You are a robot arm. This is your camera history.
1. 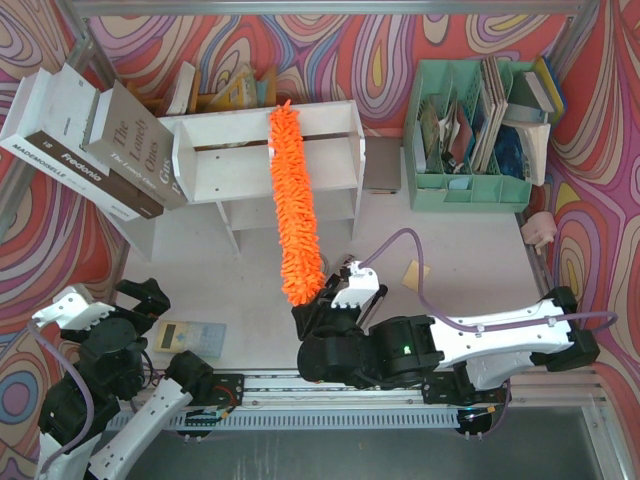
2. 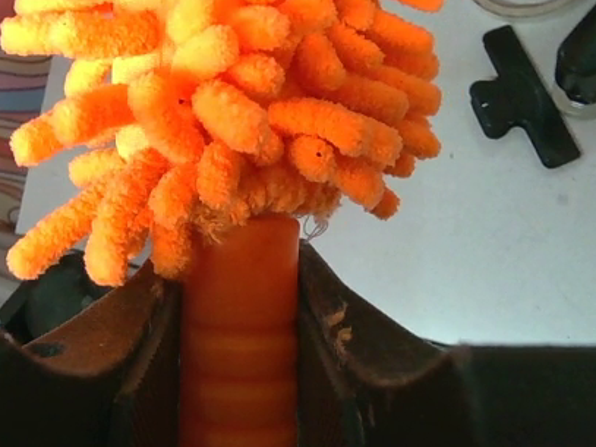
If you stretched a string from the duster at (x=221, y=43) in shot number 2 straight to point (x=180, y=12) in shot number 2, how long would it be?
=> 1.1 cm
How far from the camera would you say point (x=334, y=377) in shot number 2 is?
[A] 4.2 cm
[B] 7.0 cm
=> B
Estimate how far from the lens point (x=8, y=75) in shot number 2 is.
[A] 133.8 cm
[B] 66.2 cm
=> B
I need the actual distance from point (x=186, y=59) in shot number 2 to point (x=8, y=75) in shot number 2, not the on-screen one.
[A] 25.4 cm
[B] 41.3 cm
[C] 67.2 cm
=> C
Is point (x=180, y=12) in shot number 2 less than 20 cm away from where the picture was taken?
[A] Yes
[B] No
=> A
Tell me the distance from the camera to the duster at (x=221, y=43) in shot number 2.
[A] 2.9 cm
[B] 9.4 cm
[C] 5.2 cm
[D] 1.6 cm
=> B
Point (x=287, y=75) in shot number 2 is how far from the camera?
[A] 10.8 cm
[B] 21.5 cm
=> A
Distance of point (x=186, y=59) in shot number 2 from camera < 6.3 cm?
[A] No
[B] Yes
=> A
